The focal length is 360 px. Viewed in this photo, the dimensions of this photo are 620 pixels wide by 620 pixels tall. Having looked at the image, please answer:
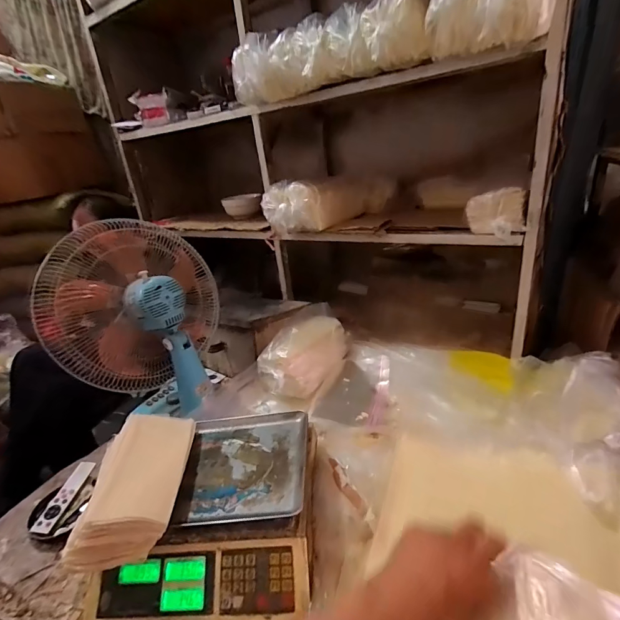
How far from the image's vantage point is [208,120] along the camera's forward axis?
3.949 ft

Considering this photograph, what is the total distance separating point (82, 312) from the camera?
85.0 cm

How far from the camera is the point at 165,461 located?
610 millimetres

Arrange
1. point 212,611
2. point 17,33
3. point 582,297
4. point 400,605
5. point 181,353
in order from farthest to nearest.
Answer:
point 17,33
point 582,297
point 181,353
point 212,611
point 400,605

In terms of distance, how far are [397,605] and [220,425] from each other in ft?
1.779

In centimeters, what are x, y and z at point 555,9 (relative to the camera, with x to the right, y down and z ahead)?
(42.7, -52.3, 62.9)

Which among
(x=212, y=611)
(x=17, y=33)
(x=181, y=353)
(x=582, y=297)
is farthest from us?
(x=17, y=33)

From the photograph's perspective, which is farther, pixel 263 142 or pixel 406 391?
pixel 263 142

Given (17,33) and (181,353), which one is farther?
(17,33)

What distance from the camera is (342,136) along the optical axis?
53.54 inches

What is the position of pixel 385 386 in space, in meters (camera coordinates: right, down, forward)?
(0.194, 0.197, 0.935)

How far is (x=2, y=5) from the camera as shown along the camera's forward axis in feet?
5.510

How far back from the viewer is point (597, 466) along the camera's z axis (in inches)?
22.21

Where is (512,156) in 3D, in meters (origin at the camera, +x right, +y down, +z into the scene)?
(0.577, -0.438, 1.031)

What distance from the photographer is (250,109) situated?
42.55 inches

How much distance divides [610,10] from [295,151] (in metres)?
0.980

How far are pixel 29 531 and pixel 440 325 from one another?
1.253m

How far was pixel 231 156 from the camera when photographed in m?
1.544

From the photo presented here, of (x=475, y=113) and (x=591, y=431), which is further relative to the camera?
(x=475, y=113)

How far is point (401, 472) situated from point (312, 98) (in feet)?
3.056

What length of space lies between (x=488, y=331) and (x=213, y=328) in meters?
0.912

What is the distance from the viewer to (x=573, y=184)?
119.9 cm

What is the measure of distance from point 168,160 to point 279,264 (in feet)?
2.819
